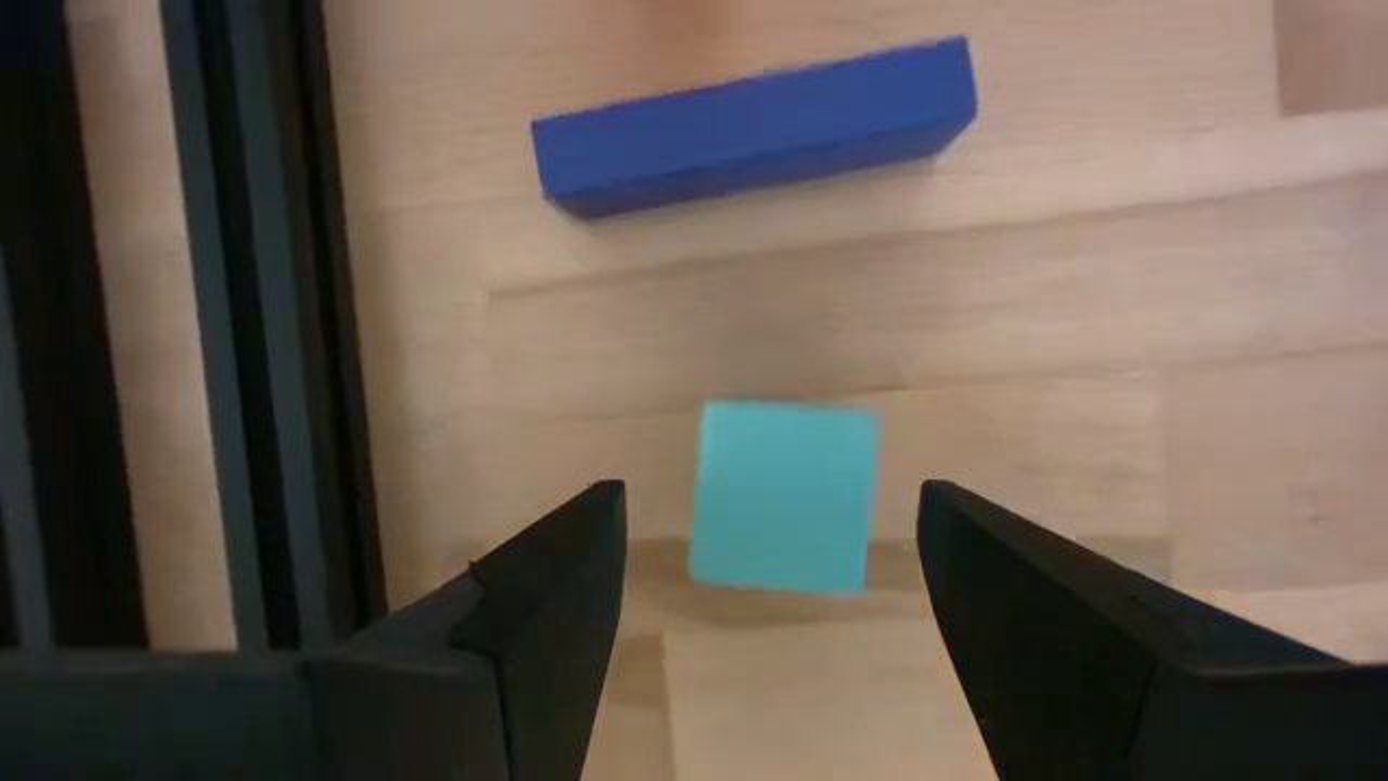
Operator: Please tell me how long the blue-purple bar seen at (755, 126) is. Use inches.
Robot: about 3.0 in
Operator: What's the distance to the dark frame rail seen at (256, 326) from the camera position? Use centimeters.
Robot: about 12.7 cm
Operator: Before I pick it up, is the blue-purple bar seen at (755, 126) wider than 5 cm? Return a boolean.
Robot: false
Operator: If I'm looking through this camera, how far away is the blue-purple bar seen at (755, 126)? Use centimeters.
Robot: about 12.3 cm
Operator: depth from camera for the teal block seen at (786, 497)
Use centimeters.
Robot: about 11.7 cm
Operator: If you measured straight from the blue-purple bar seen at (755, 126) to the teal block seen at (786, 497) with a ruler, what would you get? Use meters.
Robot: about 0.065 m
